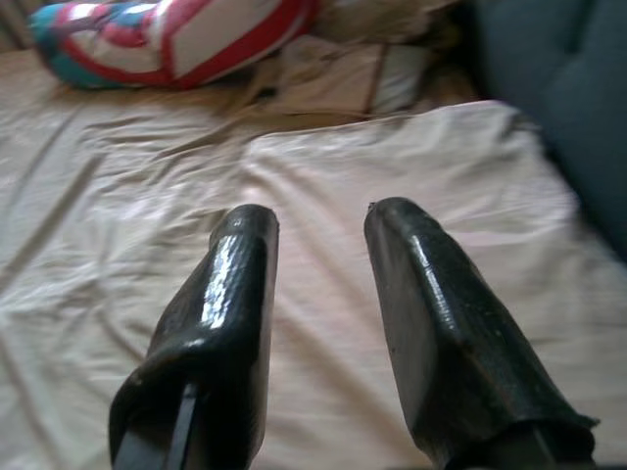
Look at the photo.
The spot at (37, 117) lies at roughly 100.8 cm from the camera.
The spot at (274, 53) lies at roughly 82.1 cm from the camera.
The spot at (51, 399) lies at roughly 44.0 cm from the camera.
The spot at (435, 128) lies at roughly 47.0 cm from the camera.
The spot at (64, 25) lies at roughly 98.1 cm from the camera.
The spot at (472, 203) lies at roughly 37.8 cm from the camera.
